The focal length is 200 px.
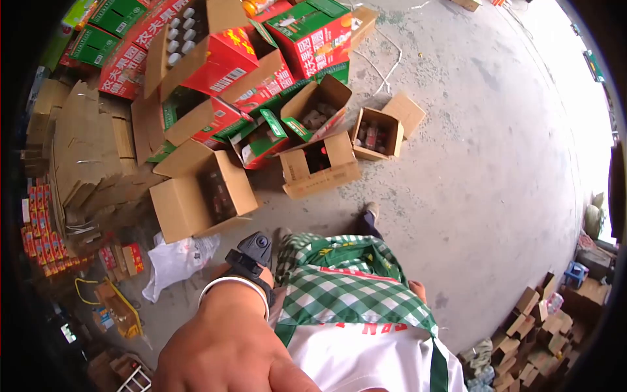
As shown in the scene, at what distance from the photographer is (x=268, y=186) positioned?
4.186 ft

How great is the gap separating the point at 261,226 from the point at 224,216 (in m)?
0.273

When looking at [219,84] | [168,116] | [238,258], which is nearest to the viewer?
[238,258]

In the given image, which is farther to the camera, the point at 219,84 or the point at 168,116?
the point at 168,116

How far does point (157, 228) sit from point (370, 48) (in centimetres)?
181.3

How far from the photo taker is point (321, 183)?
0.922m

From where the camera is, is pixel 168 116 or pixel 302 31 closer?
pixel 302 31

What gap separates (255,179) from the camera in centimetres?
127.1

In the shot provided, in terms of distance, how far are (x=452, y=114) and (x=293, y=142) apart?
1144 mm

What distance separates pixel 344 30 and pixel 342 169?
61.0cm

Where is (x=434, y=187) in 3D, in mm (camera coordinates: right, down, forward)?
(780, -35, 1185)

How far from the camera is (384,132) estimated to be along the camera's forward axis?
3.532ft

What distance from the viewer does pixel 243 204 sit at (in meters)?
0.989

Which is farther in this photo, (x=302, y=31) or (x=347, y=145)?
(x=347, y=145)

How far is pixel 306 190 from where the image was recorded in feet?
3.094

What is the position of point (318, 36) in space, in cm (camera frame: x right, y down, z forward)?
(0.4, -56.6, 56.7)

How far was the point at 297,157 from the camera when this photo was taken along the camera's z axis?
950 mm

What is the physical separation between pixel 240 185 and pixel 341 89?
70.8 centimetres

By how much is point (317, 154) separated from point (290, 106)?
0.277m

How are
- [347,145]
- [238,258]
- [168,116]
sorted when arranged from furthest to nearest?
[347,145], [168,116], [238,258]

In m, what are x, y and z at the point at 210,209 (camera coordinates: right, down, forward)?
(-0.737, 0.115, 1.249)

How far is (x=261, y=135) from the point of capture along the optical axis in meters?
1.119

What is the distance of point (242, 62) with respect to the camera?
0.458m
